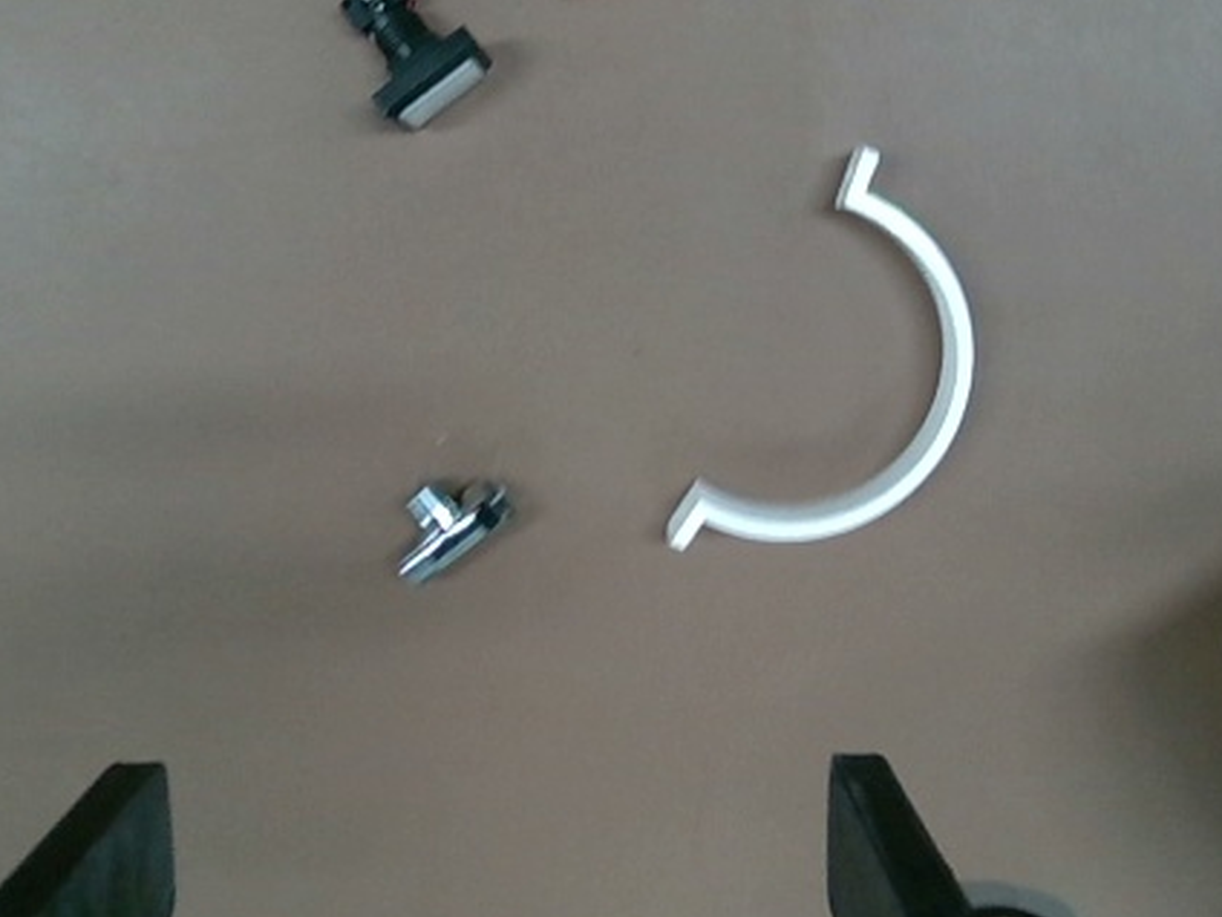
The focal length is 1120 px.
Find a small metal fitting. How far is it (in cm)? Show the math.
Position in the image: (456, 520)
Endpoints: (421, 492), (467, 551)
Span in pixels = sqrt((467 - 421)**2 + (551 - 492)**2) = 75 px
Physical span ~ 3.4 cm
Distance from the camera = focal length * physical span / span in pixels = 1120 * 3.4 / 75 = 50.8 cm
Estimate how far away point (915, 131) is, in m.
0.493
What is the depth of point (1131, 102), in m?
0.487
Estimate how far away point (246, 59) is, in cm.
50.0
